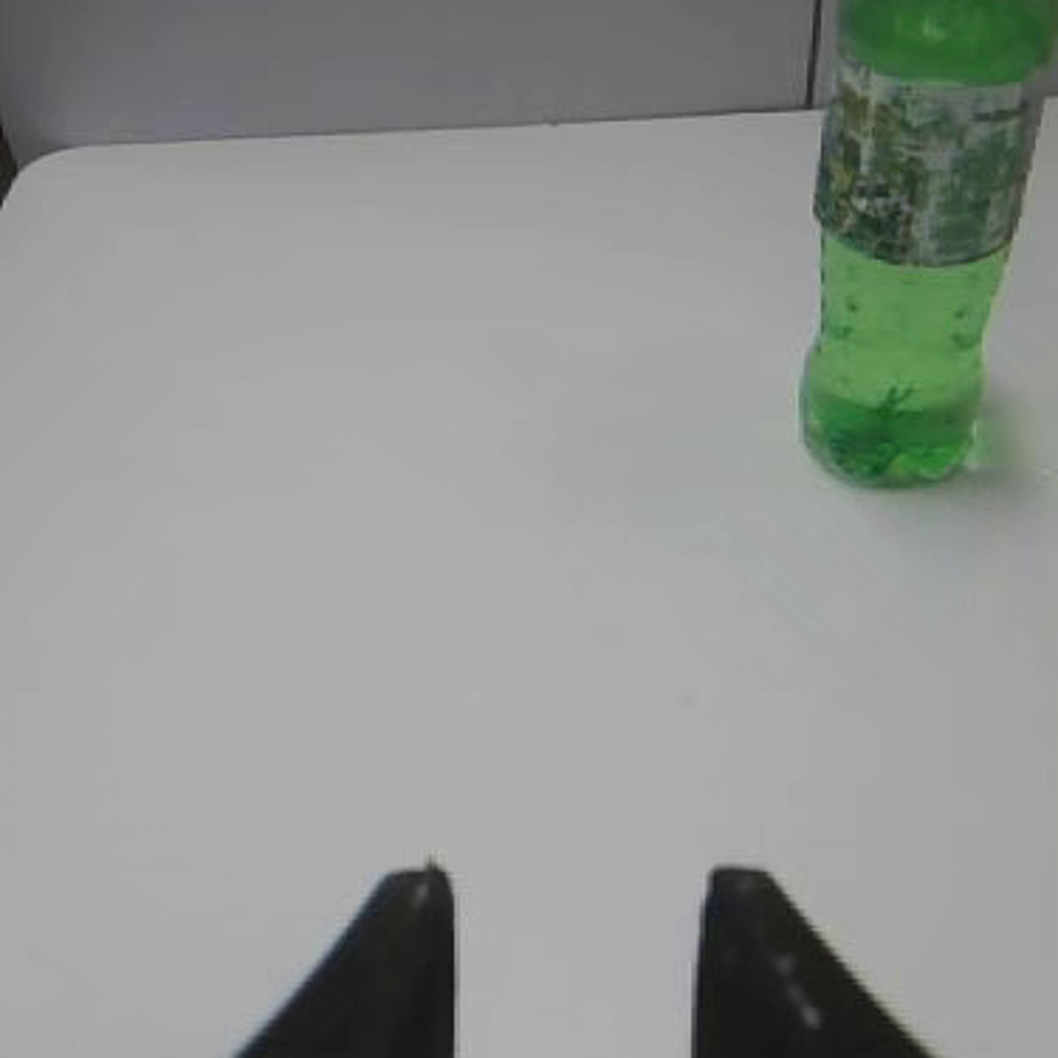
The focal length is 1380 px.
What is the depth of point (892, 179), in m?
0.390
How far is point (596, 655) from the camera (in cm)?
42.7
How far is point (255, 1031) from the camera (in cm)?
34.6
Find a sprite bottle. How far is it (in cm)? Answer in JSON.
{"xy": [943, 46], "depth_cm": 36.2}
